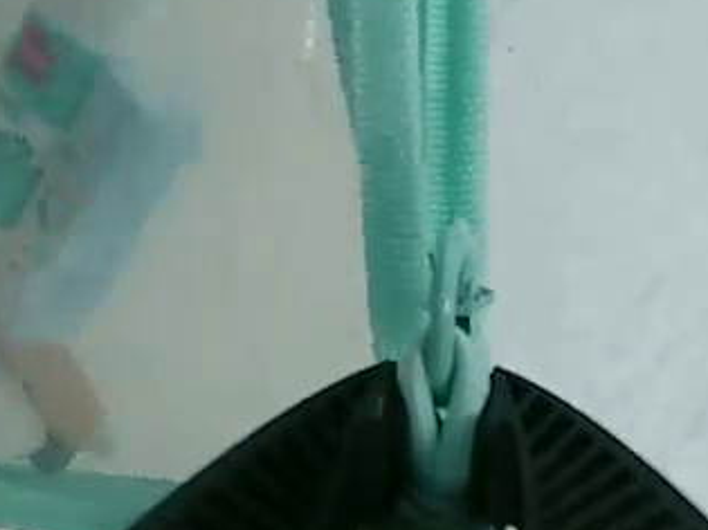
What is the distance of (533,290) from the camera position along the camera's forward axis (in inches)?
12.32

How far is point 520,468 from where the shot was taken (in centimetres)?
11.3

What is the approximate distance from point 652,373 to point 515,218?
0.069 meters

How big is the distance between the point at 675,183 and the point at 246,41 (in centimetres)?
14.2

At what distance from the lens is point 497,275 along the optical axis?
1.019 feet

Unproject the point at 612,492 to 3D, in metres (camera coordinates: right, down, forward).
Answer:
(0.027, 0.024, 0.105)

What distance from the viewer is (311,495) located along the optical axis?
4.27 inches

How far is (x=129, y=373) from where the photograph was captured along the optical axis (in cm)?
29.3

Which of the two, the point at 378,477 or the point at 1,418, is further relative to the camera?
the point at 1,418

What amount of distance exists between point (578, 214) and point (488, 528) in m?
0.200

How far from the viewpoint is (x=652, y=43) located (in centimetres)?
31.4

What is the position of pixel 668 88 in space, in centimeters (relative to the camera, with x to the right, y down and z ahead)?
(10.1, -5.7, 31.5)

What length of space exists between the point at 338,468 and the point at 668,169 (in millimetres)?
235

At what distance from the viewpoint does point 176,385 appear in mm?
294

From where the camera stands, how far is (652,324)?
320mm

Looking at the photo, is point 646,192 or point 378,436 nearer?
point 378,436

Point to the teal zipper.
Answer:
(407, 32)
